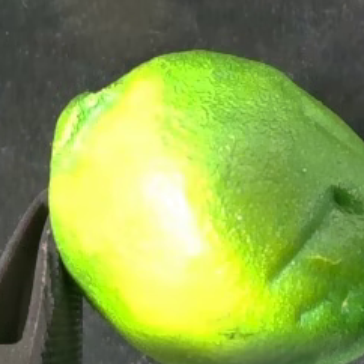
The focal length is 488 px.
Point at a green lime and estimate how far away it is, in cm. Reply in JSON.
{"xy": [227, 215], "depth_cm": 7.5}
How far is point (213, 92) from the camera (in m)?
0.080
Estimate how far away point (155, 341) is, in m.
0.086
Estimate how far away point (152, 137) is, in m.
0.077
